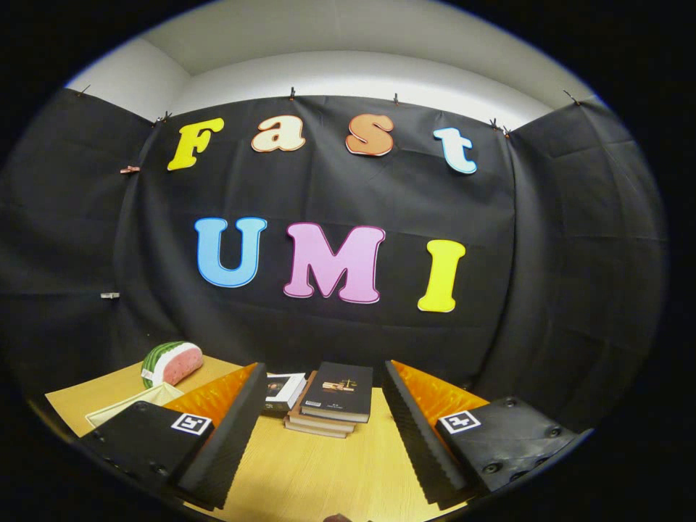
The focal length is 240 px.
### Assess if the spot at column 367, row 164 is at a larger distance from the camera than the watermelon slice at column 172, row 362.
Yes

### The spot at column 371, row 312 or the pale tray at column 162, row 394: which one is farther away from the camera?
The spot at column 371, row 312.

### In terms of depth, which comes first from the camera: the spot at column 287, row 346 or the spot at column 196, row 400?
The spot at column 196, row 400 is closer to the camera.

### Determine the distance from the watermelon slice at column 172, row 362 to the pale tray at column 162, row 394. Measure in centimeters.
About 26 cm, straight-line.

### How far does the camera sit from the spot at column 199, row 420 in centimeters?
Maybe 6 cm.

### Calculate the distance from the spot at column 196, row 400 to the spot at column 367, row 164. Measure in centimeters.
Around 93 cm.

